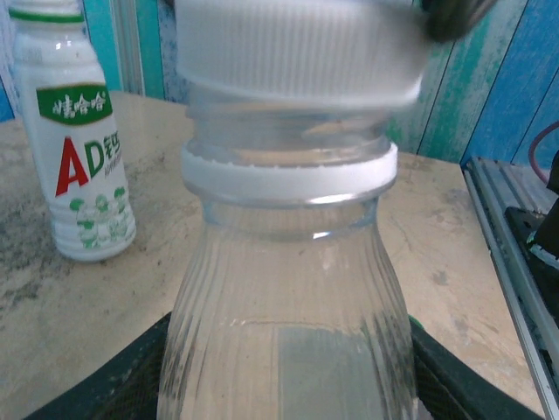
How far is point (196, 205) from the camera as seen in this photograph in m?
0.39

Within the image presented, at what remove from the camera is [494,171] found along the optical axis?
1.920 feet

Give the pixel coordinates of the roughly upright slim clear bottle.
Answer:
(288, 289)

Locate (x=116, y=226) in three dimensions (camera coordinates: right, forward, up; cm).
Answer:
(-14.0, 28.8, -1.3)

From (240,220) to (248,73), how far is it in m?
0.03

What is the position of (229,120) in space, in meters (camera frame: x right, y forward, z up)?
(-0.010, 0.063, 0.017)

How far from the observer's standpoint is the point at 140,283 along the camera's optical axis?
0.28 meters

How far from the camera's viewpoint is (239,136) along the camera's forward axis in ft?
0.21

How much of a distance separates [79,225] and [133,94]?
598 mm

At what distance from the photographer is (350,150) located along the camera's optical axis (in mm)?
64

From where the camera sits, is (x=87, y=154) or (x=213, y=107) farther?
(x=87, y=154)

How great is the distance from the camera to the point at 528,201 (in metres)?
0.50

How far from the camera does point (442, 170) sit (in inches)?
21.93

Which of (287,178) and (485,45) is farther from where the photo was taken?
(485,45)

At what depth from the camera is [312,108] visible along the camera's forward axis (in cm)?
6.0

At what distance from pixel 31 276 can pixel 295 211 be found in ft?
0.98

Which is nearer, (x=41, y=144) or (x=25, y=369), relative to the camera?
(x=25, y=369)

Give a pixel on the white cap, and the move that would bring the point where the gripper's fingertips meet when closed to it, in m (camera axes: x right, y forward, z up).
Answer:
[296, 47], offset (0.002, -0.038, 0.060)

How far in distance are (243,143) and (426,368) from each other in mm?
56
